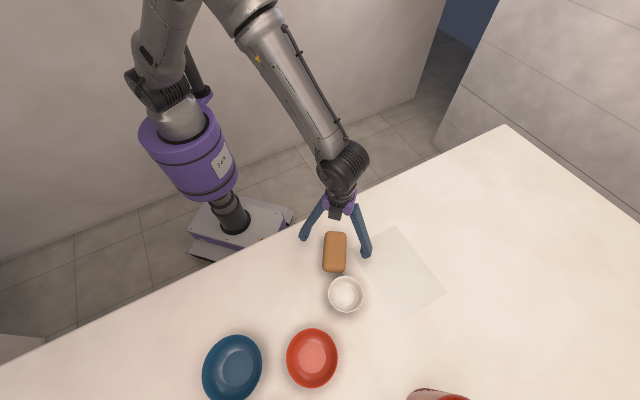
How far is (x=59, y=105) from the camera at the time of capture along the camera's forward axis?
4.330ft

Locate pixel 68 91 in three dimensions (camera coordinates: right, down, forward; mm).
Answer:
(-1233, -532, 1295)

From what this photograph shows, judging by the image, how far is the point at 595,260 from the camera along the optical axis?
35.65 inches

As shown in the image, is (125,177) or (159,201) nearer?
(125,177)

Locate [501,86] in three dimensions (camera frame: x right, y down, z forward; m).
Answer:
(1.108, -0.693, 1.613)

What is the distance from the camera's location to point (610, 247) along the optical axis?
0.930 m

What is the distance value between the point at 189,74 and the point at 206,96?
0.336 ft

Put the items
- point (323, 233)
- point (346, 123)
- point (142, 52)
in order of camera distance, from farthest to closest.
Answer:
point (346, 123), point (323, 233), point (142, 52)

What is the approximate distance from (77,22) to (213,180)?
2.924ft

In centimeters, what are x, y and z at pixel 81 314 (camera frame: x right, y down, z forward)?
(-147.9, 71.0, 163.9)

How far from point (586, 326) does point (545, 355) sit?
0.570ft

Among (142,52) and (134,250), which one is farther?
(134,250)

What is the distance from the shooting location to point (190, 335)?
80.0 centimetres

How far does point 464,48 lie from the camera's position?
10.461 feet

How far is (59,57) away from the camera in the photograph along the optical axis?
1188 millimetres

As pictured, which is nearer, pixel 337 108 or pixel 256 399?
pixel 256 399

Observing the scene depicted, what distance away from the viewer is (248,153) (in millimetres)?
2175

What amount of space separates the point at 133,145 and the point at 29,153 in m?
0.465

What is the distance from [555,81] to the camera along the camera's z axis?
136.3cm

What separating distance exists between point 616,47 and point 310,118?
5.012 feet

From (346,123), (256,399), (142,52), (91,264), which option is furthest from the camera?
(346,123)

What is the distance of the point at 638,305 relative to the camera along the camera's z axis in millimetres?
827

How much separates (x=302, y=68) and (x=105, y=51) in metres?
1.366
